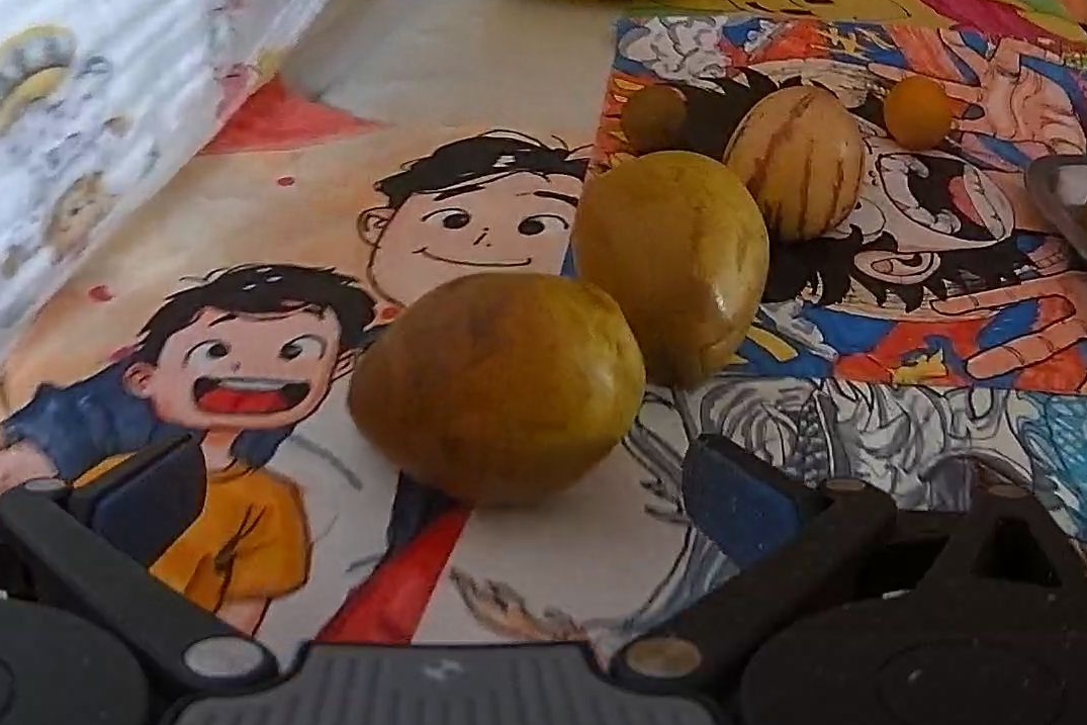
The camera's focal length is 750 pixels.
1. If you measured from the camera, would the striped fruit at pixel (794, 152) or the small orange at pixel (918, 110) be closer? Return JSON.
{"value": "striped fruit"}
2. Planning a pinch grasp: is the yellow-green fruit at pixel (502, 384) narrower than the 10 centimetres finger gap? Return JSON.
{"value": true}
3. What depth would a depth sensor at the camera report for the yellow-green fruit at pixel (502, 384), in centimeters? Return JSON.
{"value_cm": 14.6}
